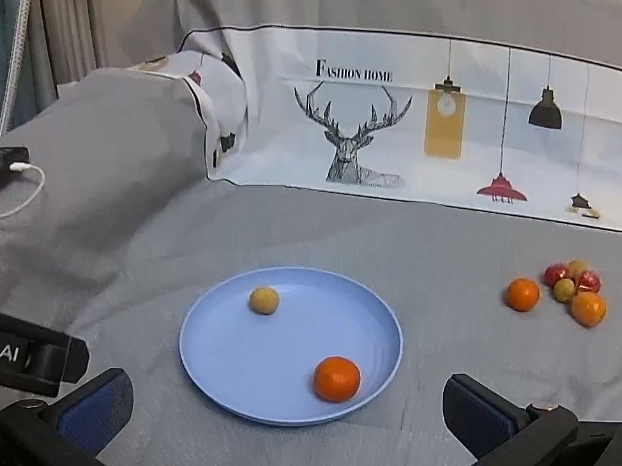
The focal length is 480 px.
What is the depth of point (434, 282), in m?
0.52
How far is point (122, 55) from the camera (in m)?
0.86
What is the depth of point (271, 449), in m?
0.35
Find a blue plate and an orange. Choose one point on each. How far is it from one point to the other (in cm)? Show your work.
Blue plate: at (256, 364), depth ≈ 41.9 cm
Orange: at (338, 378), depth ≈ 37.3 cm
Gap in the image plane ≈ 6.8 cm
Depth gap = 41.9 - 37.3 = 4.6 cm
Distance = √(gap in the image plane² + depth gap²) = √(6.8² + 4.6²) = 8.2 cm
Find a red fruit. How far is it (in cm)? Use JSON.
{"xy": [557, 271], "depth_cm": 49.2}
